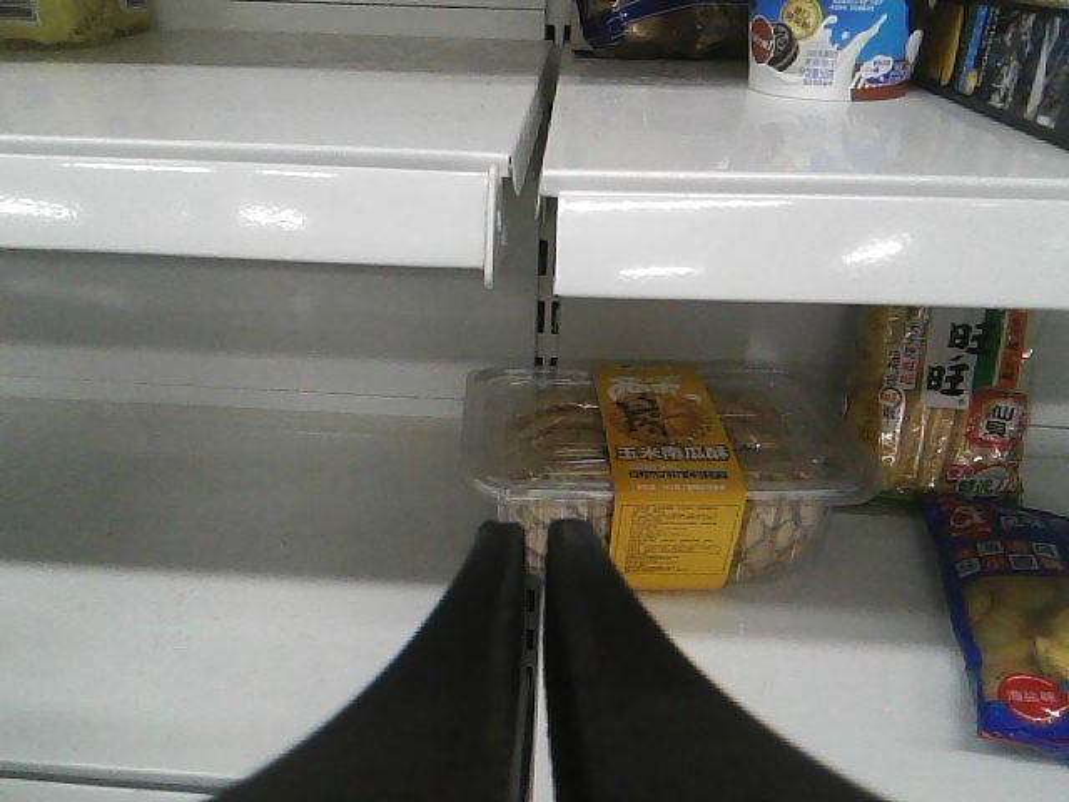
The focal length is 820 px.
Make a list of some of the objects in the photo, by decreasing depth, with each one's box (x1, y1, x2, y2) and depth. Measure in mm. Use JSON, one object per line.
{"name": "yellow snack bag", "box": [847, 306, 1027, 501], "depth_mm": 561}
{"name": "clear plastic food container", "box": [463, 364, 875, 581], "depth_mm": 499}
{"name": "blue snack bag", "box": [925, 495, 1069, 762], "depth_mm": 480}

